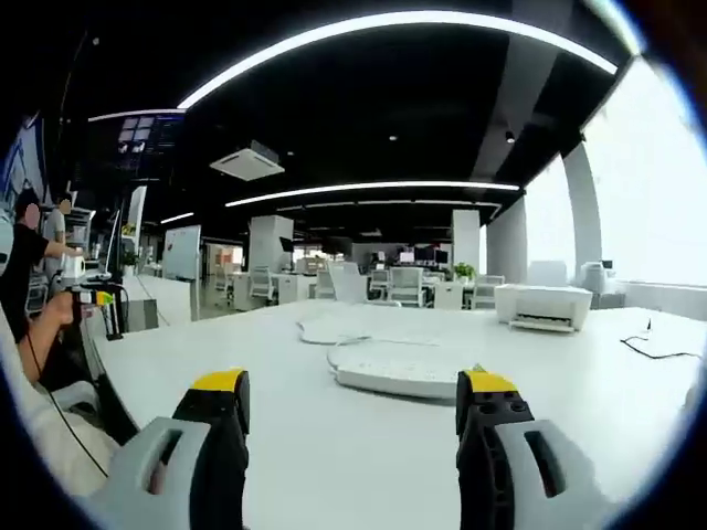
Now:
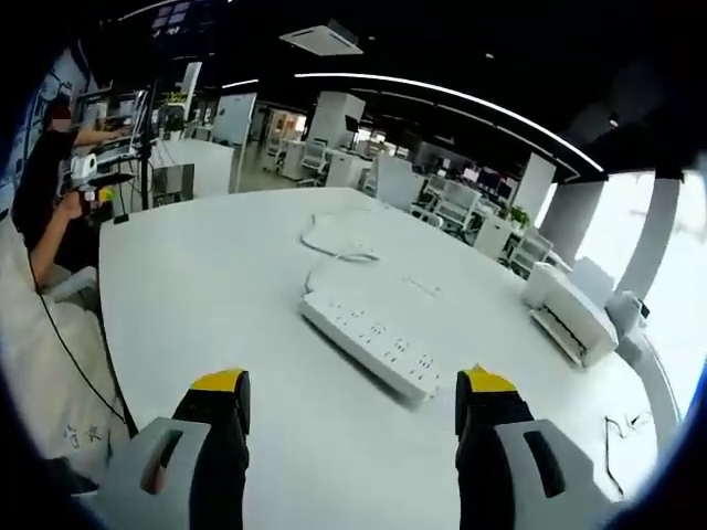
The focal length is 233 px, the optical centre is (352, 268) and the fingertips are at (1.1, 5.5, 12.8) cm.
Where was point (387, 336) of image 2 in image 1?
[419, 369]
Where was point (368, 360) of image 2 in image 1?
[416, 388]
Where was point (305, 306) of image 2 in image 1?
[343, 374]
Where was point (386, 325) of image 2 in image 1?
[415, 363]
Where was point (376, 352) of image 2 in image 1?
[419, 378]
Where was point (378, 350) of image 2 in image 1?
[419, 377]
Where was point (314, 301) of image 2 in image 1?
[348, 368]
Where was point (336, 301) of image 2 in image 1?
[365, 363]
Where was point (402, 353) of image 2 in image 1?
[437, 373]
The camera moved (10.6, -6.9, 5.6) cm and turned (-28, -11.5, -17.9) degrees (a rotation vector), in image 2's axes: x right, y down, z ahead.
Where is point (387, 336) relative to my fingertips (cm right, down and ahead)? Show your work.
Same point in image 1: (419, 369)
Lens distortion: too large to triangulate
Depth by eye ≈ 31.5 cm
Right of the camera ≈ 4.8 cm
Down from the camera ≈ 9.5 cm
From the fingertips = (right, down, depth) - fingertips = (4.8, 9.5, 31.5) - (1.1, 5.5, 12.8) = (3.7, 4.0, 18.7) cm
If I closed now, would that point be between the fingertips? no
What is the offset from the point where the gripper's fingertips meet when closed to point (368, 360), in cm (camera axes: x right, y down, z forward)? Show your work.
Same point in image 1: (416, 388)
Lens distortion: too large to triangulate
Depth by eye ≈ 28.2 cm
Right of the camera ≈ 2.0 cm
Down from the camera ≈ 11.8 cm
From the fingertips = (right, down, depth) - fingertips = (2.0, 11.8, 28.2) - (1.1, 5.5, 12.8) = (0.9, 6.3, 15.4) cm
If I closed now, would that point be between the fingertips? no
